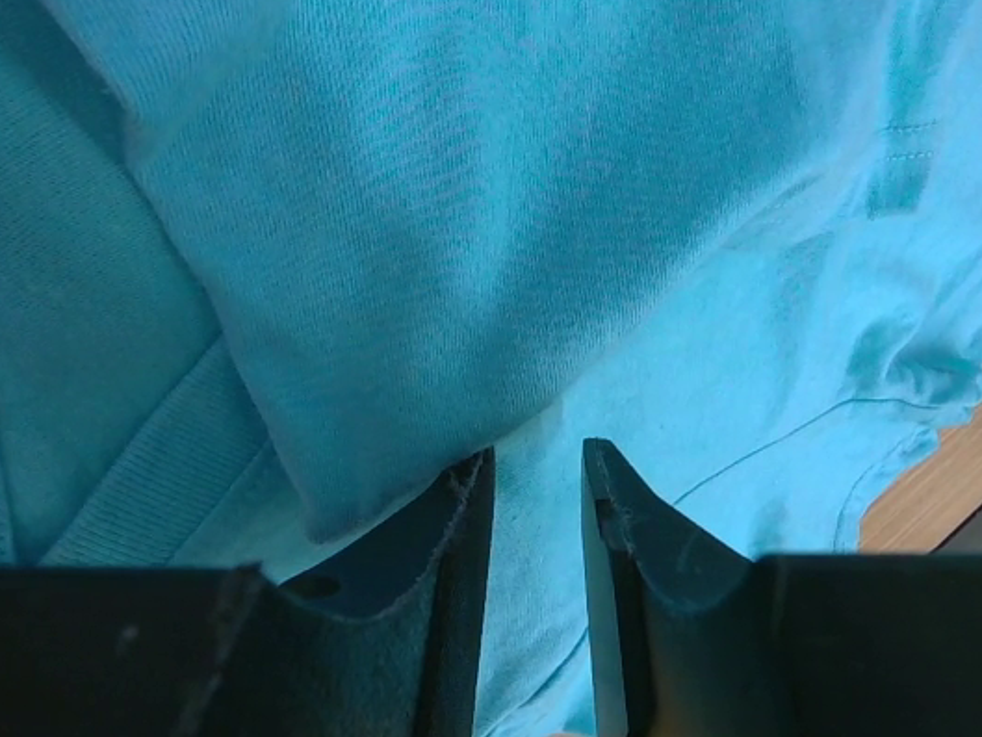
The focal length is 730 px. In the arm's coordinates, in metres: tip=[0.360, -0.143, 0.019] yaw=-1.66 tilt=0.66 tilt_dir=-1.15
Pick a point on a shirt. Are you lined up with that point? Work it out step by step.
Shirt: pixel (518, 151)
Where the gripper would land if it went straight down: (531, 439)
Gap right in the image ≈ -0.005 m
Gap up in the image ≈ 0.062 m
Image right, in the arm's axes = (cos(yaw), sin(yaw)) = (cos(-1.66), sin(-1.66)) = (-0.089, -0.996)
Image up, in the arm's axes = (-sin(yaw), cos(yaw)) = (0.996, -0.089)
Move = gap right * image right + gap up * image up = -0.005 * (-0.089, -0.996) + 0.062 * (0.996, -0.089) = (0.062, -0.001) m
Target = tip + move = (0.360, -0.143) + (0.062, -0.001) = (0.422, -0.144) m
Length of the move = sqrt(0.062^2 + (-0.001)^2) = 0.062 m
Lined up (within 0.02 m)? 0.062 >= 0.02, so no
